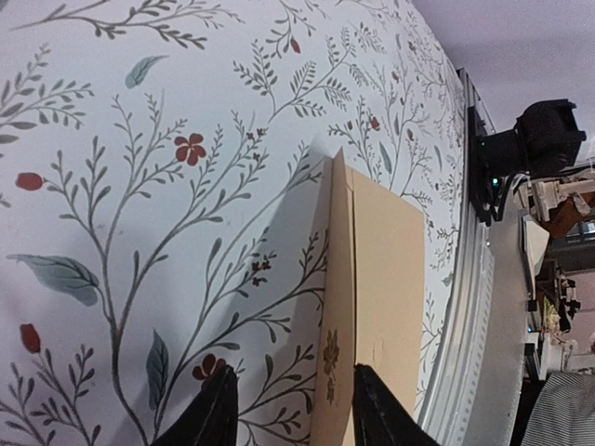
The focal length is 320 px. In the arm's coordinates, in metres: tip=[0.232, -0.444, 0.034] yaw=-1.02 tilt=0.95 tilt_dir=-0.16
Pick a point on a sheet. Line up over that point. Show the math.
Sheet: pixel (172, 129)
Spot straight below the gripper: (241, 360)
Offset right in the image ≈ -0.034 m
Offset up in the image ≈ 0.089 m
Image right, in the arm's axes = (cos(yaw), sin(yaw)) = (cos(-1.02), sin(-1.02)) = (0.523, -0.852)
Image up, in the arm's axes = (-sin(yaw), cos(yaw)) = (0.852, 0.523)
Move = offset right × image right + offset up × image up = -0.034 × (0.523, -0.852) + 0.089 × (0.852, 0.523) = (0.058, 0.076) m
New position = tip + move = (0.232, -0.444) + (0.058, 0.076) = (0.290, -0.368) m
Length of the move = √(0.058² + 0.076²) = 0.096 m
Lined up already (within 0.02 m)? 0.096 ≥ 0.02, so no
